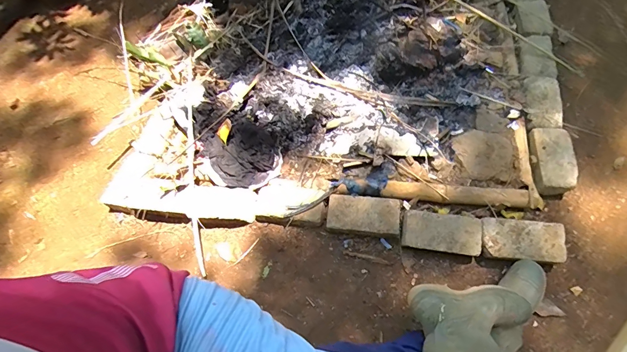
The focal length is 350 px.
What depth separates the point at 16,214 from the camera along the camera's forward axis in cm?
142.7

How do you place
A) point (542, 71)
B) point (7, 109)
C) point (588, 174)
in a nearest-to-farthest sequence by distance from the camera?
point (588, 174) → point (542, 71) → point (7, 109)

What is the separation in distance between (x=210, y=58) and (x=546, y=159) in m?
1.338

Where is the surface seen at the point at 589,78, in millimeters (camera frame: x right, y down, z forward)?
(1049, -373, 1342)

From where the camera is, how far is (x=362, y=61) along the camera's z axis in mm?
1446

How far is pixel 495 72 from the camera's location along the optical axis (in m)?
1.297

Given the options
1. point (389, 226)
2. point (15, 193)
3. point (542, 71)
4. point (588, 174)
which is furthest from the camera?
point (15, 193)

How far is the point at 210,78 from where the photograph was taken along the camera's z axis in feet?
4.649

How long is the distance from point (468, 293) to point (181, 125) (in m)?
1.130

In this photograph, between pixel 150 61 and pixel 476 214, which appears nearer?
pixel 476 214

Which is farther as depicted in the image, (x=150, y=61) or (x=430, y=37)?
(x=150, y=61)

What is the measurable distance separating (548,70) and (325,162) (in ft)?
2.871

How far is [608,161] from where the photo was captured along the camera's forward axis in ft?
3.784

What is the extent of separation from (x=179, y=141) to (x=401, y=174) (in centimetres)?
86.1

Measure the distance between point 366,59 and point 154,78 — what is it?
92.2 centimetres

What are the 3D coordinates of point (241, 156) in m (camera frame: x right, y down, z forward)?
(-0.246, -0.067, 1.209)

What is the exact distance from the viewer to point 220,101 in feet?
4.640

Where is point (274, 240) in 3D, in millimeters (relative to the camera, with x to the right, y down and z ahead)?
(-124, 203, 1109)

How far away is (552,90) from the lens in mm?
1221

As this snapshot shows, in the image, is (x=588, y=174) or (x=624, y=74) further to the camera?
(x=624, y=74)

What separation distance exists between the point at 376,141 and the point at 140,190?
82.6 centimetres

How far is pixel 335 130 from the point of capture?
122.8 cm

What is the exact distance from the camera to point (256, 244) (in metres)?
1.118
